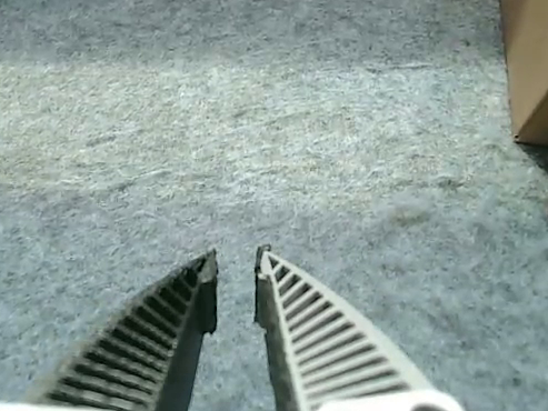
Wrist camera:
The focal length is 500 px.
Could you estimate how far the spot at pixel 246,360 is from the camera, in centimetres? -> The distance between the lens and the spot at pixel 246,360 is 16.9 centimetres.
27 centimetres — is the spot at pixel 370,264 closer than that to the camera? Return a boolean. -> true
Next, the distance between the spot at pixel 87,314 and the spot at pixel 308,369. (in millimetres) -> From the spot at pixel 87,314 to the spot at pixel 308,369 it is 113 millimetres.
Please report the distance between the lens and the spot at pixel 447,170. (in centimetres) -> From the viewpoint of this photo, the spot at pixel 447,170 is 20.5 centimetres away.
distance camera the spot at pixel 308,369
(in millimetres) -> The distance between the lens and the spot at pixel 308,369 is 90 millimetres.
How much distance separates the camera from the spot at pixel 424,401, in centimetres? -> The distance from the camera to the spot at pixel 424,401 is 8.0 centimetres.
